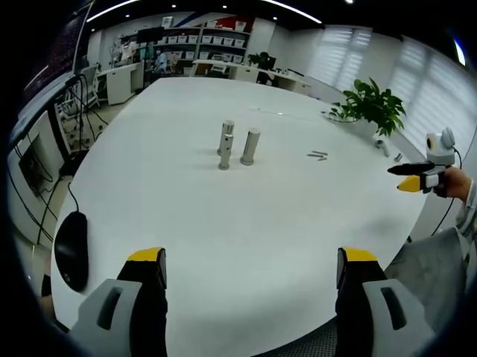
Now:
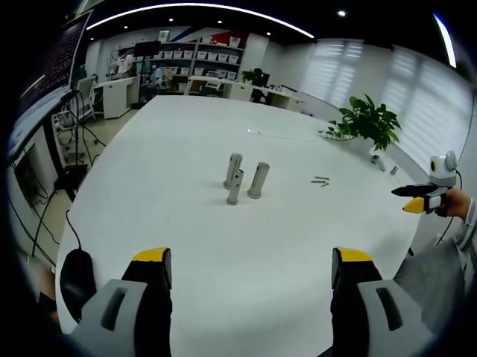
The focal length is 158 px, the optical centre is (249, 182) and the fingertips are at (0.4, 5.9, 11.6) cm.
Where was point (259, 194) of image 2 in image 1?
[252, 161]
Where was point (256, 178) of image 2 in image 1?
[248, 144]
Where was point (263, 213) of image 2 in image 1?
[254, 178]
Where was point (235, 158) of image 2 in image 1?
[227, 124]
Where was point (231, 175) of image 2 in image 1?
[223, 140]
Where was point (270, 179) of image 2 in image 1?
[263, 148]
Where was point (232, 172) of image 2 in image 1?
[223, 137]
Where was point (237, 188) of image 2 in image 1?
[228, 152]
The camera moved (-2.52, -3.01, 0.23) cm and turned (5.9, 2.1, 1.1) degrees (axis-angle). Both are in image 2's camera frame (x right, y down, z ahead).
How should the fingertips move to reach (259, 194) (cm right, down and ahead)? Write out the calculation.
In image 1: (252, 161)
Lens distortion: small
Corrected for the turn = (252, 161) rotated by (-5.9, -2.1, -1.1) degrees = (246, 177)
Parallax in y = 177 − 194 = -17 px
Pixels from centre = 177 − 182 = -5 px
Depth = (focal length × move down − pixels from centre × move ahead) / parallax = (158 × (-3.01) − (-5) × 0.23) / (-17) = (-475.58 − (-1.15)) / (-17) = -474.43 / (-17) = 27.9 cm
Right of the camera ≈ 1.9 cm
Down from the camera ≈ 2.2 cm
From the fingertips = (right, down, depth) − fingertips = (1.9, 2.2, 27.9) − (0.4, 5.9, 11.6) = (1.5, -3.7, 16.3) cm
Between the fingers? no
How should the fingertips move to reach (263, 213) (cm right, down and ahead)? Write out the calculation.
In image 1: (254, 178)
Lens distortion: small
Corrected for the turn = (254, 178) rotated by (-5.9, -2.1, -1.1) degrees = (248, 194)
Parallax in y = 194 − 213 = -19 px
Pixels from centre = 194 − 182 = 12 px
Depth = (focal length × move down − pixels from centre × move ahead) / parallax = (158 × (-3.01) − 12 × 0.23) / (-19) = (-475.58 − 2.76) / (-19) = -478.34 / (-19) = 25.2 cm
Right of the camera = (x − centre x) × depth / focal length = (263 − 249) × 25.2 / 158 = 2.2 cm
Down from the camera = (y − centre y) × depth / focal length = (213 − 182) × 25.2 / 158 = 4.9 cm
From the fingertips = (right, down, depth) − fingertips = (2.2, 4.9, 25.2) − (0.4, 5.9, 11.6) = (1.8, -1.0, 13.6) cm
Between the fingers? no
